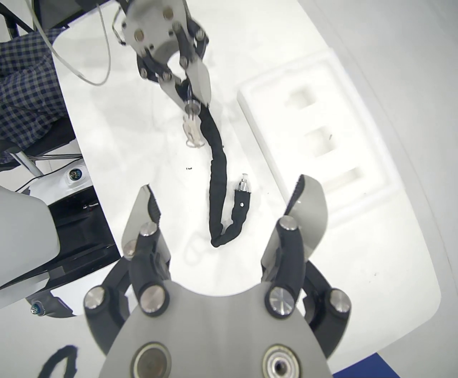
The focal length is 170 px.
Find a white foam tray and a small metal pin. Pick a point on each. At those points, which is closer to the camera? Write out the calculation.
White foam tray: pixel (359, 118), depth ≈ 31.8 cm
Small metal pin: pixel (244, 186), depth ≈ 35.0 cm
Compare the depths: 31.8 < 35.0
Answer: white foam tray
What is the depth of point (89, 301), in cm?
6.6
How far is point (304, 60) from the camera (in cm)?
33.1
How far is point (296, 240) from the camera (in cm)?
7.7
